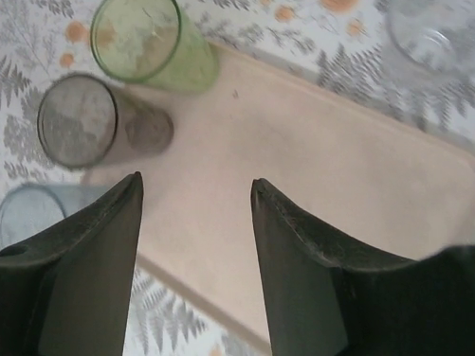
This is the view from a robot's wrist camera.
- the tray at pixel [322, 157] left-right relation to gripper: right
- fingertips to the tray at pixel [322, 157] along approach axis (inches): 5.8
